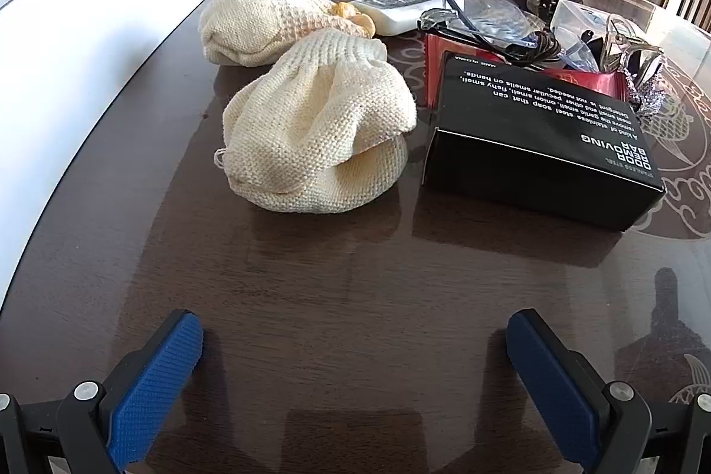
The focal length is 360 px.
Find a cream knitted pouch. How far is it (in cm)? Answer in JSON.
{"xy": [313, 134], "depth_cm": 11.3}
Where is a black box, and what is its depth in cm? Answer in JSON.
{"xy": [515, 137], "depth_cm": 11.9}
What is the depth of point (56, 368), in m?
0.100
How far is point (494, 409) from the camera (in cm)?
9.8
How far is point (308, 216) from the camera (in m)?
0.143
